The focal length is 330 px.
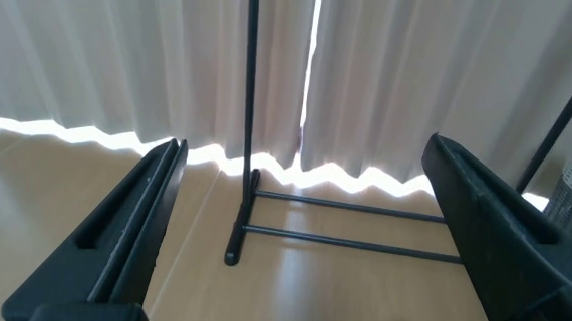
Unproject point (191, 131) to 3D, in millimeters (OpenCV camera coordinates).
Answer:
(-364, -111, 1258)

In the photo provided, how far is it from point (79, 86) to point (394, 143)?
3.918ft

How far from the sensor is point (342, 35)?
3.231 feet

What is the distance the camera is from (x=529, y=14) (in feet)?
2.881

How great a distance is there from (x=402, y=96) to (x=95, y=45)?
3.460ft

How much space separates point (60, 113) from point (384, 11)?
126.1 centimetres

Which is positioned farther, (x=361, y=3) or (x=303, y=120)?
(x=303, y=120)

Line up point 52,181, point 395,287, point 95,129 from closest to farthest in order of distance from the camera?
point 395,287
point 52,181
point 95,129

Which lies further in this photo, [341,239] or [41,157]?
[41,157]

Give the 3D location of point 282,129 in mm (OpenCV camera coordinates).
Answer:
(-13, -111, 1192)

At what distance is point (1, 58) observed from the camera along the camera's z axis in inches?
47.77

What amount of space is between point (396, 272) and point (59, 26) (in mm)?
1349

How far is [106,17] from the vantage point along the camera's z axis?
3.506 feet

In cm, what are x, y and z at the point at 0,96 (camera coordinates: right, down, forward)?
(-115.7, -25.8, 130.7)

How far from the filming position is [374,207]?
115.5 centimetres

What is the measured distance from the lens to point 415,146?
3.723 ft

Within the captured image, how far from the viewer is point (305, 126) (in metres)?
1.149

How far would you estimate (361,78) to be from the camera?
1.043 m

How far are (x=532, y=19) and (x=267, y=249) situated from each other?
0.952 meters

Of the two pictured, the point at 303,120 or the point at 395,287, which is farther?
the point at 303,120

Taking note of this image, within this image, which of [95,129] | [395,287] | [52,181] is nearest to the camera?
[395,287]

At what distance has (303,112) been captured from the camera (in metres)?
1.133

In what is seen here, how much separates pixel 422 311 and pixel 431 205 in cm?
44.1
